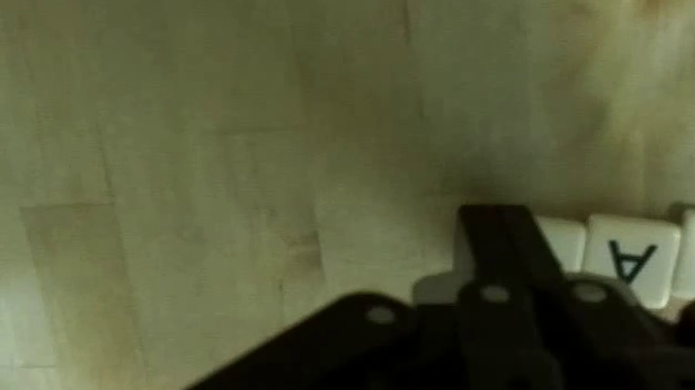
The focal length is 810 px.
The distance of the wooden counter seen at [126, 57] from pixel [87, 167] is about 2.8cm.
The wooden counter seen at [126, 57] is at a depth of 17.3cm.
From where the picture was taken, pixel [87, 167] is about 18.4cm away.
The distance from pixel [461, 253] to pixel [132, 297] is 8.4cm.
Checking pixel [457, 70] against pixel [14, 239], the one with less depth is pixel [457, 70].
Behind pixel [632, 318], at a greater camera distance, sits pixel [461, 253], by 3.3cm.
